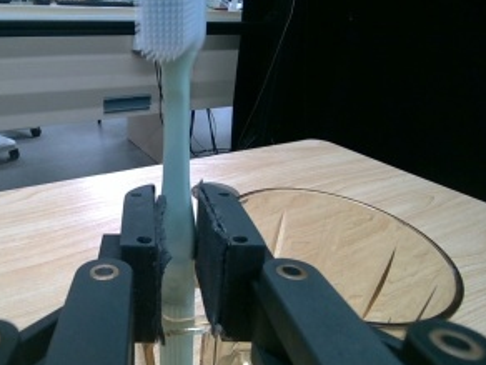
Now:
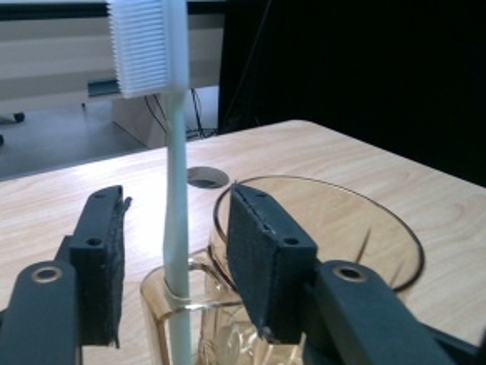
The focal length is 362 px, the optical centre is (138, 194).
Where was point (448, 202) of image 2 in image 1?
[479, 229]
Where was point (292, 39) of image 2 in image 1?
[309, 61]
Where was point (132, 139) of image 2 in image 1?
[145, 156]
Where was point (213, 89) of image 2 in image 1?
[228, 109]
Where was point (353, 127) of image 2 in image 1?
[372, 151]
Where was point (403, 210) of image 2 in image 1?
[429, 236]
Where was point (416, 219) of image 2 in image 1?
[446, 245]
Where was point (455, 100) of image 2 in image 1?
[481, 126]
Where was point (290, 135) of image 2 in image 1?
[306, 154]
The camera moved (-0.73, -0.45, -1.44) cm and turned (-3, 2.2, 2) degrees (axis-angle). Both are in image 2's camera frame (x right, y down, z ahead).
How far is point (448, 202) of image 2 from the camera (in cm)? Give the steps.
Same point in image 1: (479, 229)
Lens distortion: small
With the camera's turn undone = (479, 229) rotated by (3, -2.2, -2) degrees = (453, 198)
Parallax in x = 453 − 448 = 5 px, too small to triangulate
Estimated depth ≈ 35.3 cm
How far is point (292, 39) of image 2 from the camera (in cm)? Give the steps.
Same point in image 1: (309, 61)
Lens distortion: small
With the camera's turn undone = (309, 61) rotated by (3, -2.2, -2) degrees = (291, 36)
Parallax in y = 36 − 39 = -3 px, too small to triangulate
Estimated depth ≈ 135.0 cm
